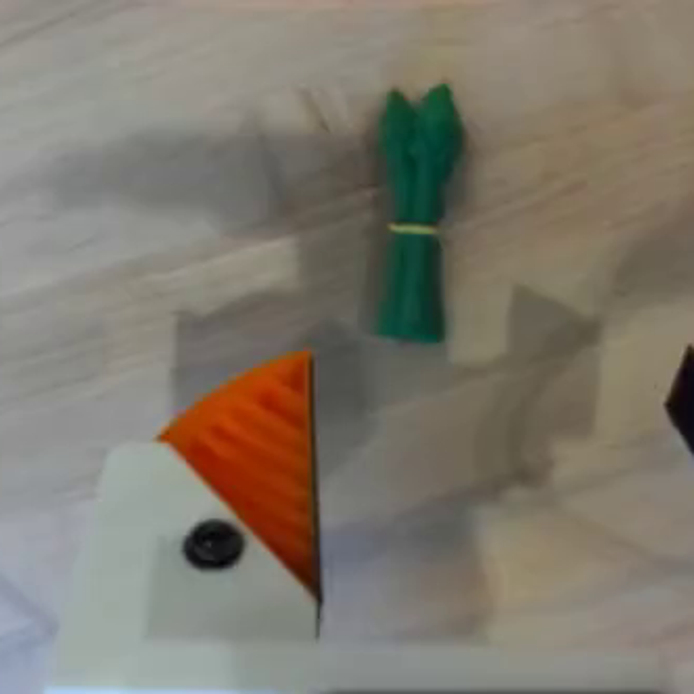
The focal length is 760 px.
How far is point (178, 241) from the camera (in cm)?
33.0
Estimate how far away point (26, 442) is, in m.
0.332
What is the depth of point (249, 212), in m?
0.332
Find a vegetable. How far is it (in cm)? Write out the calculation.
Location: (414, 214)
Endpoints: (420, 97), (420, 341)
Apparent size = 341 - 97 = 244 px
Actual size: about 10.3 cm
Distance from the camera = focal length * actual size / apparent size = 760 * 10.3 / 244 = 32.1 cm
